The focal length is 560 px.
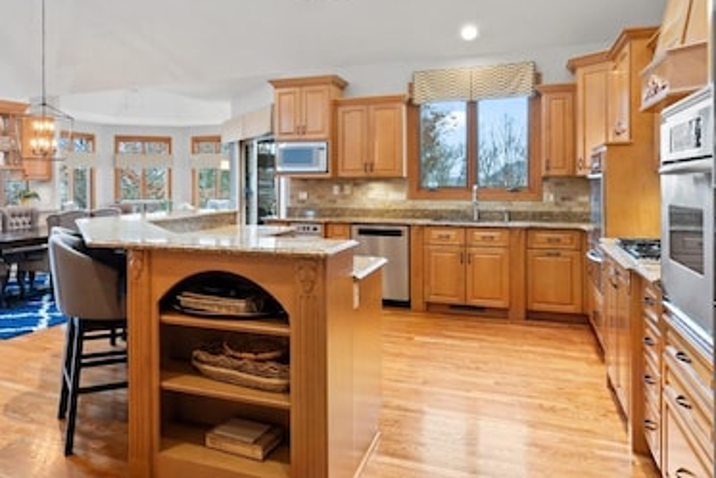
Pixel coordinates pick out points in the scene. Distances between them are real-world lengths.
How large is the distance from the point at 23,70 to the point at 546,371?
766 cm

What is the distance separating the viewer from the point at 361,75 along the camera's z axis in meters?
6.56

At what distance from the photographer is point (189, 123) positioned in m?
11.1

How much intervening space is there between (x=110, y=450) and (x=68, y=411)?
35 cm

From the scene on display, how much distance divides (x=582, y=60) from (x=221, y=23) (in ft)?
12.6

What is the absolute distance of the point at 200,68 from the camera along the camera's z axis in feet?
23.0

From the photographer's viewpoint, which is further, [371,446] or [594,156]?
[594,156]

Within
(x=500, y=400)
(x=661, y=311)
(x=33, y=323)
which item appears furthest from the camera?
(x=33, y=323)

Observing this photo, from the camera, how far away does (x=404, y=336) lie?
5.00m

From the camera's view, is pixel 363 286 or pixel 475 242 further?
pixel 475 242

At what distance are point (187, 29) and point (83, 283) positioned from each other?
189 inches

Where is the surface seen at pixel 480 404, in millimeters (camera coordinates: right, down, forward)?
(683, 956, 3612)

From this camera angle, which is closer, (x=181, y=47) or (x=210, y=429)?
(x=210, y=429)

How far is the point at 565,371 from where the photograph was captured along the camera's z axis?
14.1 ft

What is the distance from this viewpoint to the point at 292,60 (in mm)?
6637

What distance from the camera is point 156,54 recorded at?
6937mm

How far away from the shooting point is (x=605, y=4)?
5570 millimetres

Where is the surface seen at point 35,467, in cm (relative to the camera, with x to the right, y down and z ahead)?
(-147, 104, 246)

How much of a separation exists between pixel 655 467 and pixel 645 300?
754mm

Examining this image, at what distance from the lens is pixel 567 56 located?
19.7 ft

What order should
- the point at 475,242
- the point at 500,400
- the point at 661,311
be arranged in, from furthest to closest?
the point at 475,242, the point at 500,400, the point at 661,311

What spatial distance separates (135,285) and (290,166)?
4.27 meters

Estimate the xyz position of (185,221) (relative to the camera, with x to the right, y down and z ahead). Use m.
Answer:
(-1.14, -0.11, 3.56)
